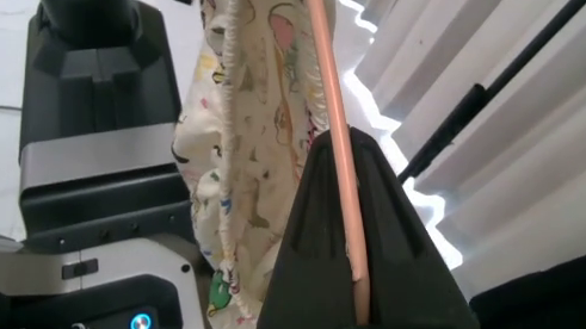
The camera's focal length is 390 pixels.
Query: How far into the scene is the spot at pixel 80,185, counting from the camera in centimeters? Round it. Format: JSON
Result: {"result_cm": 36}
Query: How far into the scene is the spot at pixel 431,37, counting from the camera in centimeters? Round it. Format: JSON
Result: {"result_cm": 139}
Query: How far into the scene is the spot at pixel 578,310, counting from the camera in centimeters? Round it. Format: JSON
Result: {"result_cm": 52}
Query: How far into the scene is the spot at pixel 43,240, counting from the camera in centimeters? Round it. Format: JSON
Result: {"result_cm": 35}
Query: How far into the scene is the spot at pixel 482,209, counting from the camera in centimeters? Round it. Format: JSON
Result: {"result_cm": 124}
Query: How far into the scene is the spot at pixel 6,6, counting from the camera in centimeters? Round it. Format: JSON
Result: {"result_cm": 144}
